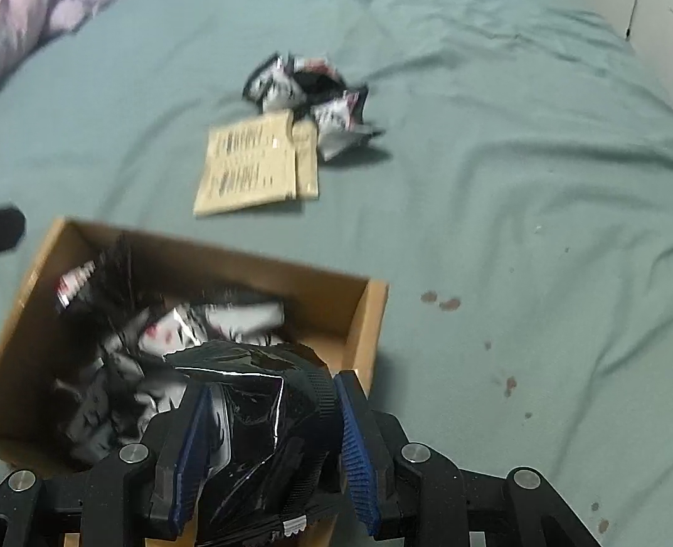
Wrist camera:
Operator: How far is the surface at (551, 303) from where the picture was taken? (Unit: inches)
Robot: 9.0
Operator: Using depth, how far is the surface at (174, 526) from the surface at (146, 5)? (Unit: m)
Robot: 0.769
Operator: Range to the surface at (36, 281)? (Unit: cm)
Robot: 16.4
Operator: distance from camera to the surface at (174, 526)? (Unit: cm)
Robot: 5.7
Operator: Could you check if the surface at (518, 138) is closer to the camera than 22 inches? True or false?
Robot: true
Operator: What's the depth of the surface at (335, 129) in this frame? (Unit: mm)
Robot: 274
